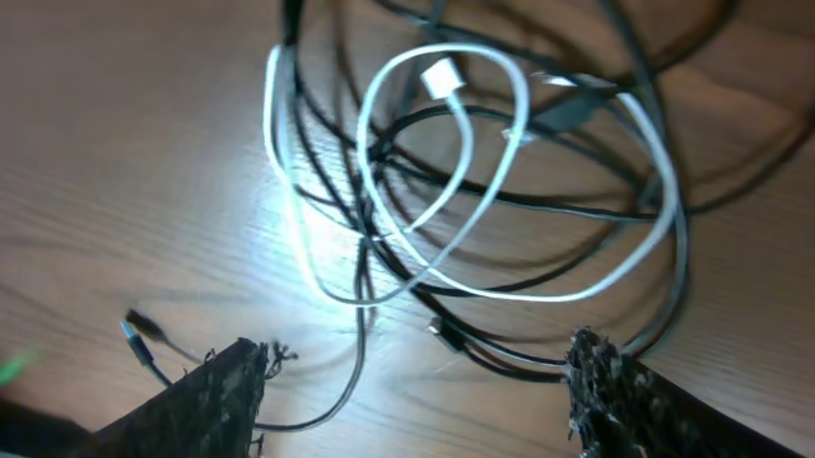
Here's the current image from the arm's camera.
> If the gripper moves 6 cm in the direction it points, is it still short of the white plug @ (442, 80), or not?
Yes.
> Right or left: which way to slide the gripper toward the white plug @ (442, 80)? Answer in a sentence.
Relative to the end effector, the white plug @ (442, 80) falls on the right.
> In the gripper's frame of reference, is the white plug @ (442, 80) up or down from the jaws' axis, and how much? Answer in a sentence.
The TCP, moving up or down in the end effector's frame to center on the white plug @ (442, 80), needs to go 5.3 cm up.
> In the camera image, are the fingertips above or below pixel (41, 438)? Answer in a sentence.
The fingertips appear above pixel (41, 438) in the camera image.
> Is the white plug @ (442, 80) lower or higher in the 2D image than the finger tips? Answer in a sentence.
The white plug @ (442, 80) is higher in the 2D image.
